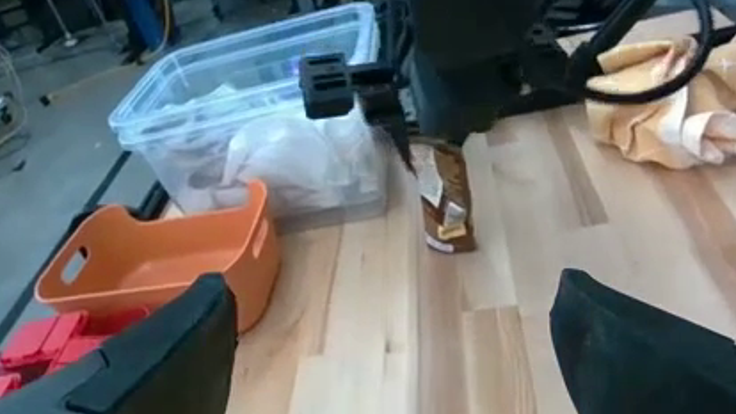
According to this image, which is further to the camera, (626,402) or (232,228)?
(232,228)

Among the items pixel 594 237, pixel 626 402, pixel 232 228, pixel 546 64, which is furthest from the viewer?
pixel 232 228

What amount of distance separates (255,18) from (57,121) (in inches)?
60.42

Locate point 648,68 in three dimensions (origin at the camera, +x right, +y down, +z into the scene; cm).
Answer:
(26.0, -12.9, 54.6)

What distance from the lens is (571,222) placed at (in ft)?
1.688

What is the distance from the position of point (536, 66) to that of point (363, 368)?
0.253 metres

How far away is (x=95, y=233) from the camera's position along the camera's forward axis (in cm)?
57.5

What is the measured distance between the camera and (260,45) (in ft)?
2.124

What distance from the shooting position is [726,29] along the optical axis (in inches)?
26.79

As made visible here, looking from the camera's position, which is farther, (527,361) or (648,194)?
(648,194)

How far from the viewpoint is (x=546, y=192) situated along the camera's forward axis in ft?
1.822

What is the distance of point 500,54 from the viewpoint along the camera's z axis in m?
0.295

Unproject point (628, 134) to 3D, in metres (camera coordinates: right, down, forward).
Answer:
(0.245, -0.069, 0.554)

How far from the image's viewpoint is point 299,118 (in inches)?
20.80

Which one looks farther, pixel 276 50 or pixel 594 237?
pixel 276 50

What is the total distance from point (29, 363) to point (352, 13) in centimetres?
45.4

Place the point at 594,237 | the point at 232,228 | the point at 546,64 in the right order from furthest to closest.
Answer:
the point at 232,228
the point at 594,237
the point at 546,64

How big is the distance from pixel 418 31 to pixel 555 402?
25.5 centimetres

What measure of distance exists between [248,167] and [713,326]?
404 millimetres

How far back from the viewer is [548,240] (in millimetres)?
503

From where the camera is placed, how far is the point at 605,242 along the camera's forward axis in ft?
1.589

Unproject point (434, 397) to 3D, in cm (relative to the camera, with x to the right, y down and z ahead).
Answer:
(4.6, 13.3, 40.7)

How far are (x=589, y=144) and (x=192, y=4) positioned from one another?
14.078ft
